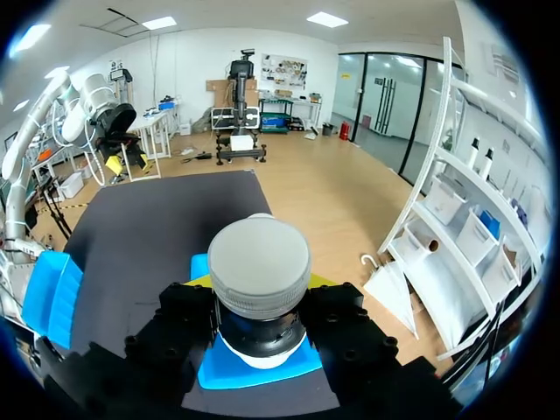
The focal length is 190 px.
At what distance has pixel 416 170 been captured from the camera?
234.3 centimetres

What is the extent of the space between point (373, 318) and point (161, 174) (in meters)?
2.71

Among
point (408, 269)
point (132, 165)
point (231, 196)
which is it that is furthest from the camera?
point (132, 165)

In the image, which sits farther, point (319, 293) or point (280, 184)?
point (280, 184)

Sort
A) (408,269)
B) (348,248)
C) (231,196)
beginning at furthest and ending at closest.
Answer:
(348,248) > (408,269) > (231,196)

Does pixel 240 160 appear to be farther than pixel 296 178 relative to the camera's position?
Yes

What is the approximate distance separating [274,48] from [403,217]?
406.6cm

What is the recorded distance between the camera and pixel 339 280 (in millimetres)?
1193

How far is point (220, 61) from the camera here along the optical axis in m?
2.90

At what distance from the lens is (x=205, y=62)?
2.82 metres

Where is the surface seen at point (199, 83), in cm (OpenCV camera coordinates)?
(-146.6, -255.6, 308.3)

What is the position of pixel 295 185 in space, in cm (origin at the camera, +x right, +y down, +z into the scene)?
(29.6, -21.9, 212.6)

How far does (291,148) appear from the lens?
304.7 cm

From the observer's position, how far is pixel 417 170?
2.32 metres

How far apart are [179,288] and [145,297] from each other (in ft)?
1.05

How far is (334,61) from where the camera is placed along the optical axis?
10.985 ft

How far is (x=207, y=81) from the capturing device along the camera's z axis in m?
3.04

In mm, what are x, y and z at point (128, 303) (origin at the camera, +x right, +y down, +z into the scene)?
(-286, 199, 251)

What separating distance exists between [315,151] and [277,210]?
1720 mm

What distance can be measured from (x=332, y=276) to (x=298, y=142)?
2.71m

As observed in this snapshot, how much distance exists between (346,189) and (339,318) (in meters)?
2.29

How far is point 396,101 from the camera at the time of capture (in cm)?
237.1
